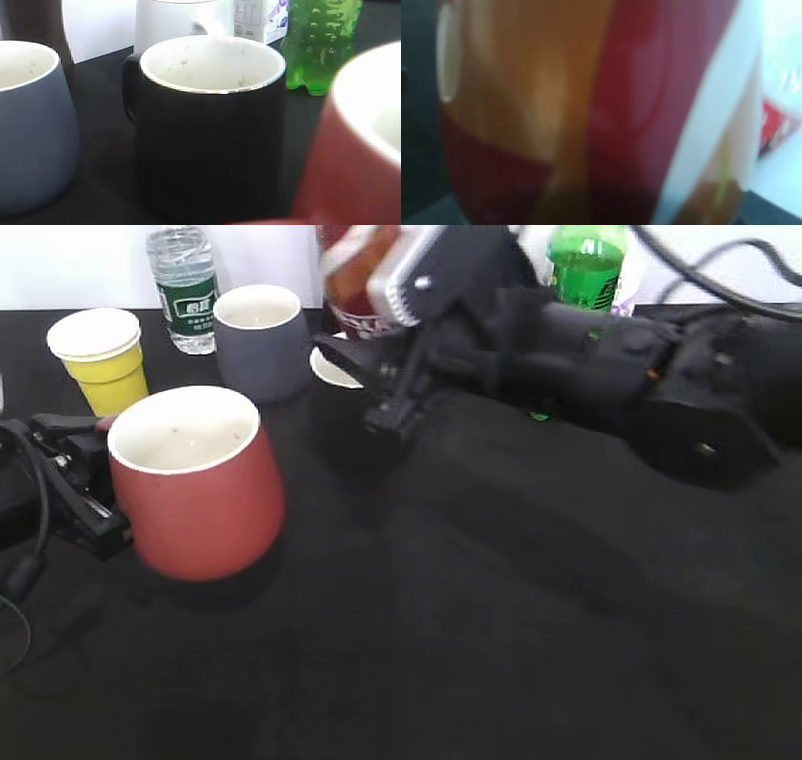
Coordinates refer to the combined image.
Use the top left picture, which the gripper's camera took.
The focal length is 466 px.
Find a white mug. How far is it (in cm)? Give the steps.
Position in the image: (183, 8)
Edge pixels: (136, 15), (233, 15)
Size in pixels = 233 - 136 = 97 px
Actual size ≈ 8.0 cm
Distance = focal length × actual size / size in pixels = 466 × 8.0 / 97 = 38.4 cm
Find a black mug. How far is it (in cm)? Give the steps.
Position in the image: (212, 131)
Edge pixels: (136, 131), (282, 131)
Size in pixels = 282 - 136 = 146 px
Actual size ≈ 8.0 cm
Distance = focal length × actual size / size in pixels = 466 × 8.0 / 146 = 25.5 cm
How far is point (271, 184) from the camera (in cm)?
26.0
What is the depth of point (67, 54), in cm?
39.4
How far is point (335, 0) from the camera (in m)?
0.362
